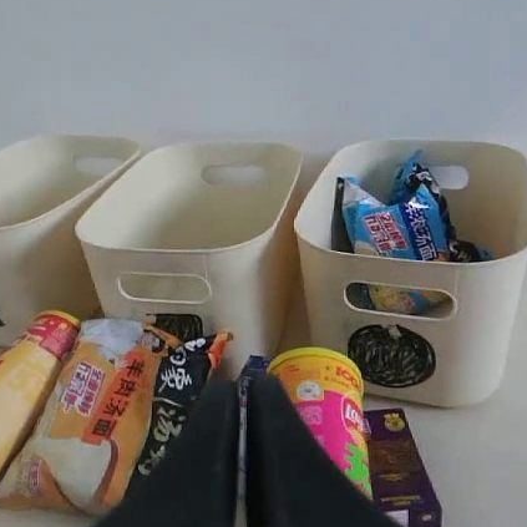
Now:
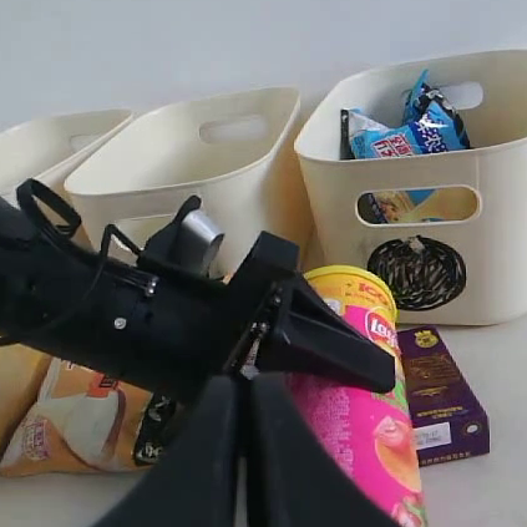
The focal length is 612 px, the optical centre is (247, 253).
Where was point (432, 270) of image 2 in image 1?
[406, 355]
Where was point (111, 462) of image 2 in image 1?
[99, 509]
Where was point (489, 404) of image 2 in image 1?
[442, 487]
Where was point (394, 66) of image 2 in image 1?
[391, 142]
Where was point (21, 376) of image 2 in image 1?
[19, 412]
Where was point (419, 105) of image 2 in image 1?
[409, 183]
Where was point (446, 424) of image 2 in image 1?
[405, 511]
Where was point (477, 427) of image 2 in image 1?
[431, 517]
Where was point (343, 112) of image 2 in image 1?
[339, 180]
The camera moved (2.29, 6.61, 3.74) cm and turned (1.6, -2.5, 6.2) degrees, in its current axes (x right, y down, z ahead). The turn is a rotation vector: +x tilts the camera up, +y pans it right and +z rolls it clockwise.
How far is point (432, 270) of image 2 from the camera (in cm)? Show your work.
Same point in image 1: (406, 355)
Lens distortion: small
Without the rotation = (406, 355) rotated by (-1.6, 2.5, -6.2) degrees = (447, 354)
Parallax in y = 354 - 270 = 84 px
Pixels from centre = 354 - 253 = 101 px
Depth = (focal length · move down - pixels from centre · move ahead) / parallax = (612 · 6.61 - 101 · 3.74) / 84 = (4045.32 - 377.74) / 84 = 3667.58 / 84 = 43.7 cm
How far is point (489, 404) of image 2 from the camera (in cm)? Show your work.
Same point in image 1: (442, 487)
Lens distortion: small
Without the rotation = (442, 487) rotated by (-1.6, 2.5, -6.2) degrees = (500, 486)
Parallax in y = 486 - 404 = 82 px
Pixels from centre = 486 - 253 = 233 px
Depth = (focal length · move down - pixels from centre · move ahead) / parallax = (612 · 6.61 - 233 · 3.74) / 82 = (4045.32 - 871.42) / 82 = 3173.9 / 82 = 38.7 cm
